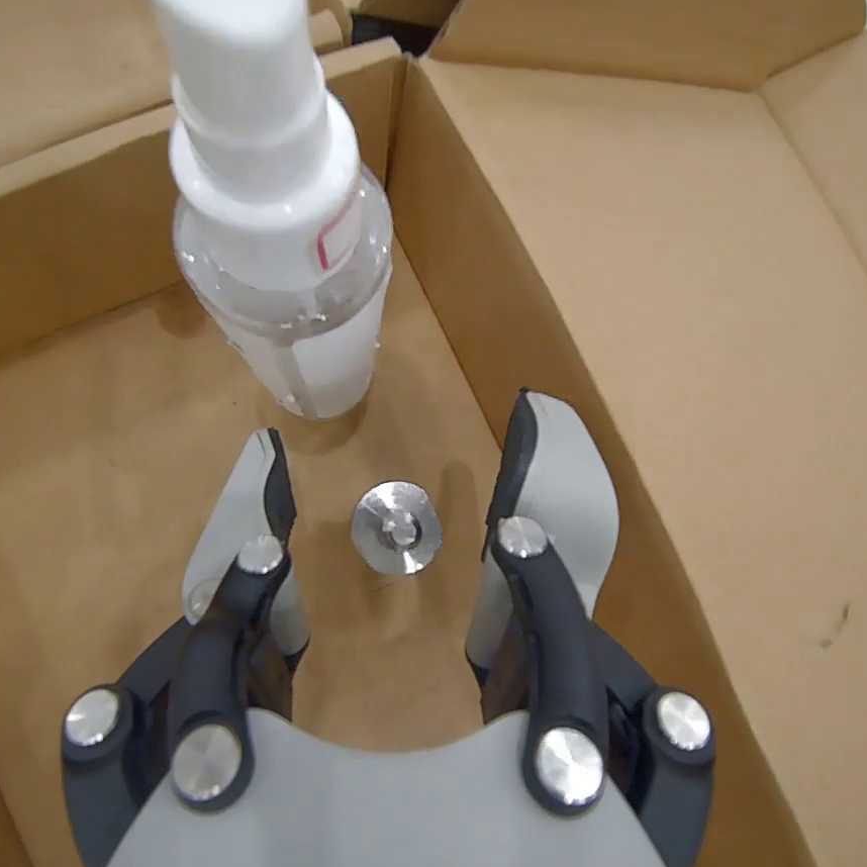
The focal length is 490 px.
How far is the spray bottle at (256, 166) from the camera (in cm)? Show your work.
Real size ≈ 2.6 cm
Edges: (174, 177), (358, 154)
Apparent size = √((358 - 174)² + (177 - 154)²) = 185 px
Depth = focal length · real size / apparent size = 490 · 2.6 / 185 = 6.9 cm
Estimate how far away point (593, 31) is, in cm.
14.7
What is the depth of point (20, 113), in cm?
18.9
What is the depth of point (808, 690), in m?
0.120
